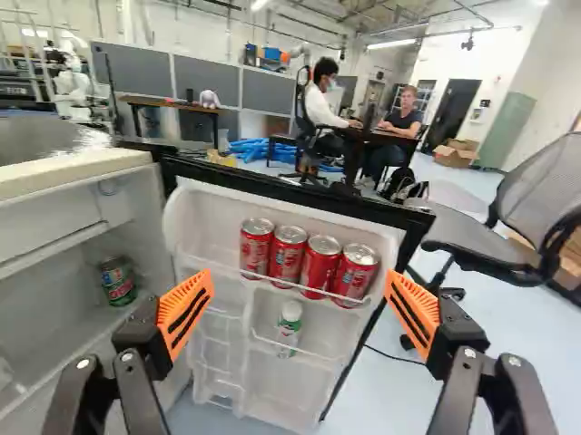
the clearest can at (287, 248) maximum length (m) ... 0.1
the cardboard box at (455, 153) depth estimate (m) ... 5.5
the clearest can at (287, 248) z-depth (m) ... 0.3
